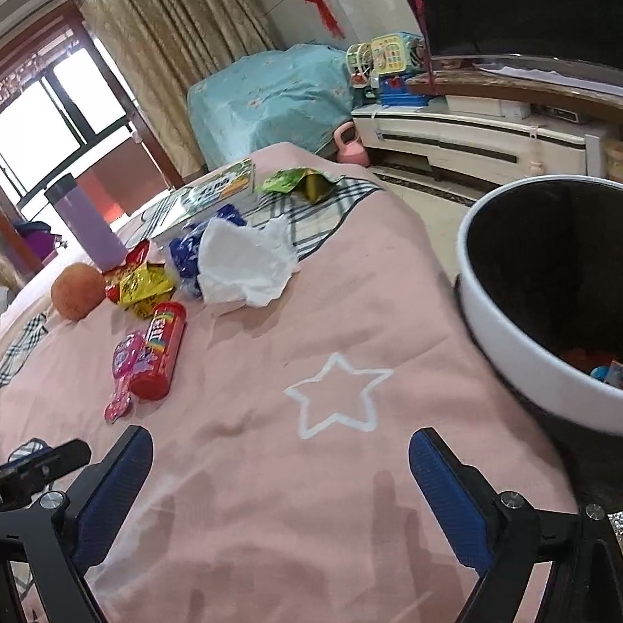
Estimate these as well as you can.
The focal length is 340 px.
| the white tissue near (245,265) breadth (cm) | 8 |
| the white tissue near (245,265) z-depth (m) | 0.25 |
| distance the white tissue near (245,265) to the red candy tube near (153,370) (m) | 0.10 |
